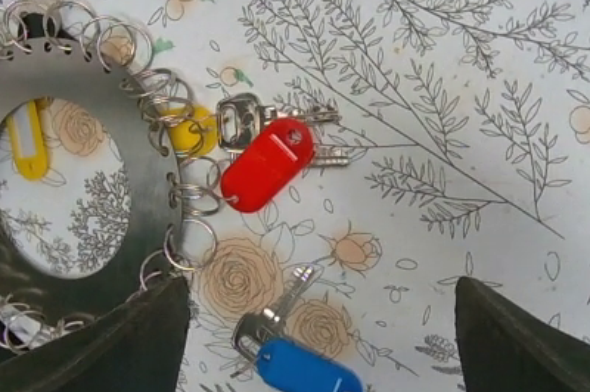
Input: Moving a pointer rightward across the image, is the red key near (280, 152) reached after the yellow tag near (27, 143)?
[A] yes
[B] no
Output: A
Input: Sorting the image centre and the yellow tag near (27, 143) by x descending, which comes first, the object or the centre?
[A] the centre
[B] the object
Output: A
